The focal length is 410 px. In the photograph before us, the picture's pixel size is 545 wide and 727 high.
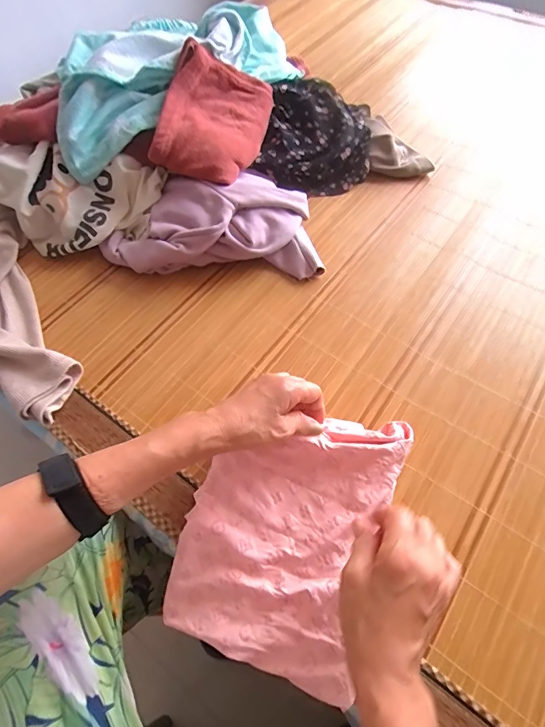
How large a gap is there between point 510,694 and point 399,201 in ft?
2.273

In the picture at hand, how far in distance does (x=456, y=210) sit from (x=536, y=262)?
16.2 cm

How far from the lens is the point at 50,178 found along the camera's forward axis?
65.9 centimetres

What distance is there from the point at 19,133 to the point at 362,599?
0.825m

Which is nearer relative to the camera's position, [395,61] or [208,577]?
[208,577]

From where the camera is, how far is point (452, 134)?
820 millimetres

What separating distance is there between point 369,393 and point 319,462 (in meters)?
0.139

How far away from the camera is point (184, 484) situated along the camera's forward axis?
47.1 centimetres

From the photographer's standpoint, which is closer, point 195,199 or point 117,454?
point 117,454

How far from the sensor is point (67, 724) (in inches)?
13.10

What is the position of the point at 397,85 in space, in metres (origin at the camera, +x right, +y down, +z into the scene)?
(0.287, -0.637, 0.930)

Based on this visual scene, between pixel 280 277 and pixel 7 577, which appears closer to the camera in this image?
pixel 7 577

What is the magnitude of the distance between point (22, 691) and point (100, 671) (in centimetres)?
6.0

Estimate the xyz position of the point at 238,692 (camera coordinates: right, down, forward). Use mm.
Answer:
(-64, 613, 758)

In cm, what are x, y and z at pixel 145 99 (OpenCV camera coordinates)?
(-20.8, -43.4, 66.8)

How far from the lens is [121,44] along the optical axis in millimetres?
673

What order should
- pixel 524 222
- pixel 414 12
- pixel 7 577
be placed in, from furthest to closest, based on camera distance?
pixel 414 12
pixel 524 222
pixel 7 577

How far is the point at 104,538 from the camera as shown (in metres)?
0.444

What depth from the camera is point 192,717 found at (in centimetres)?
73.3

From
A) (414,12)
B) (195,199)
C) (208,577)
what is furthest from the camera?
(414,12)

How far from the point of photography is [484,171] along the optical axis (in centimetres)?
75.8

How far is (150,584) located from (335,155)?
2.418 ft

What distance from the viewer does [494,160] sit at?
0.772 metres
